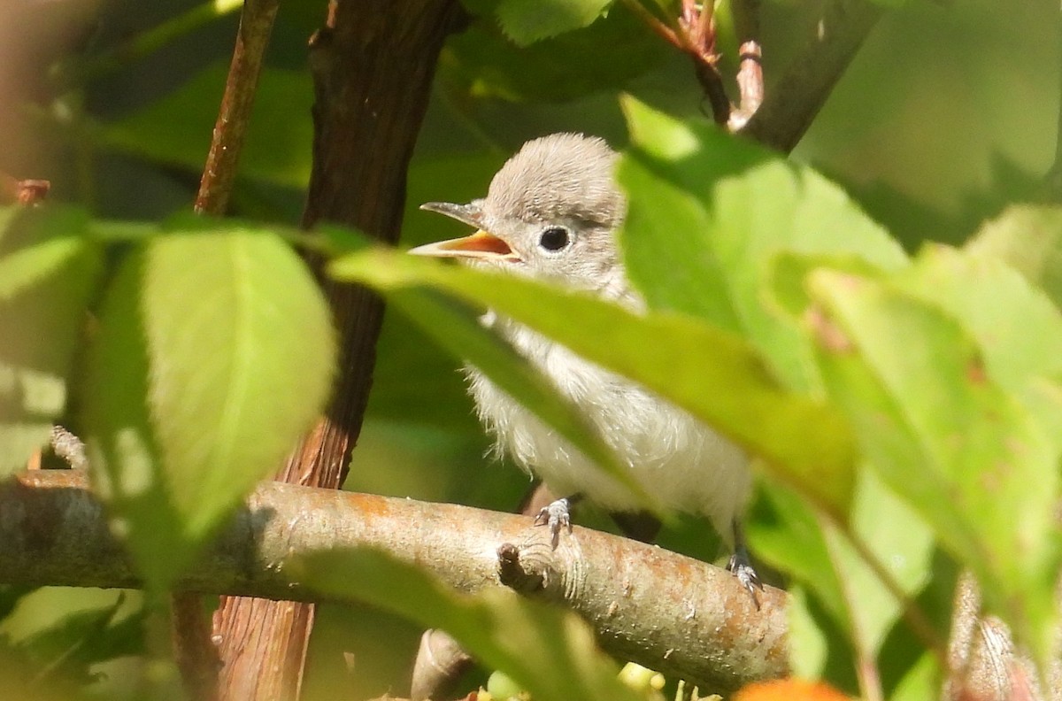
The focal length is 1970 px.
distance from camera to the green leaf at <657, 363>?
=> 281 mm
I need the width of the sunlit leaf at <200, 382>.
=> 35 mm
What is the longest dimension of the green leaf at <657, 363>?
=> 77 mm
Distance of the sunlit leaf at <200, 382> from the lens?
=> 297 mm
